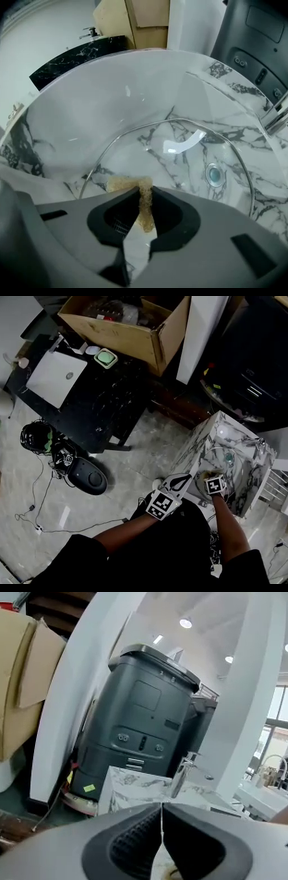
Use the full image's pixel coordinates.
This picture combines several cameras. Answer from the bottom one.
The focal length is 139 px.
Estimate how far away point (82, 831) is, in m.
0.061
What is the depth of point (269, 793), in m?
0.966
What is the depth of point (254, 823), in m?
0.063
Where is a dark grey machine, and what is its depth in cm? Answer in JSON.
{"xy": [143, 723], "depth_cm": 75.0}
